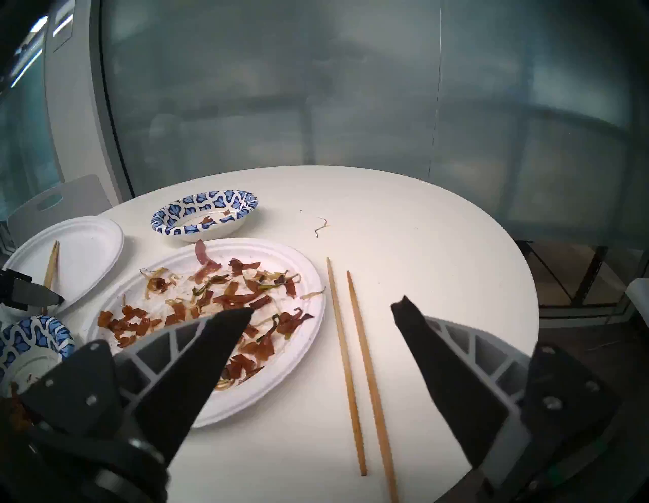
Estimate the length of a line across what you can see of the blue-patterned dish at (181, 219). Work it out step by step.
Real size ≈ 16.7 cm
Edge pixels: (152, 226), (256, 206)
Size in the image = √((256 - 152)² + (226 - 206)²) = 106 px
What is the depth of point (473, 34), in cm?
59.4
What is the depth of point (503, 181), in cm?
80.8
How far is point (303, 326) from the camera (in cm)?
20.7
